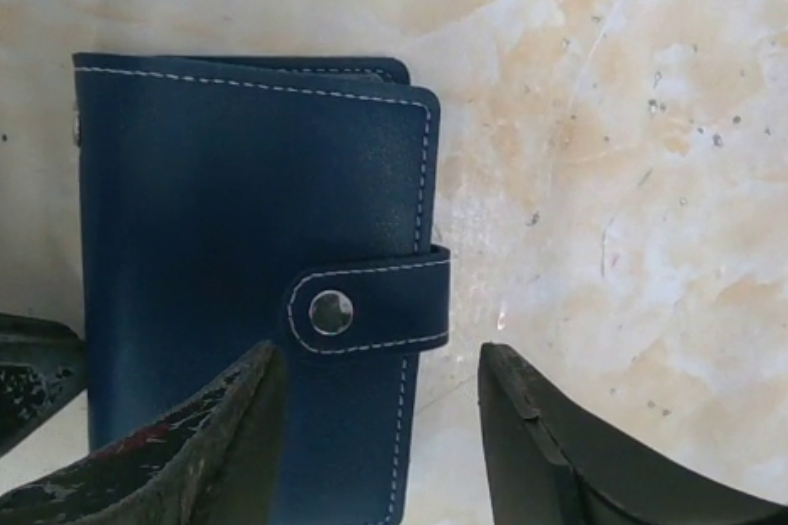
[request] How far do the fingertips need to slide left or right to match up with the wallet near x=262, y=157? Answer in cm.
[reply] It's 2.6 cm left.
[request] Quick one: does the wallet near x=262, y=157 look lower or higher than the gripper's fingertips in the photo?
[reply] In the photo, the wallet near x=262, y=157 appears higher than the gripper's fingertips.
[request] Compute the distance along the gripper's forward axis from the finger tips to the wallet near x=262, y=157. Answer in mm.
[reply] 34 mm in the pointing direction.
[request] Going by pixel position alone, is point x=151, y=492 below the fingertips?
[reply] Yes.
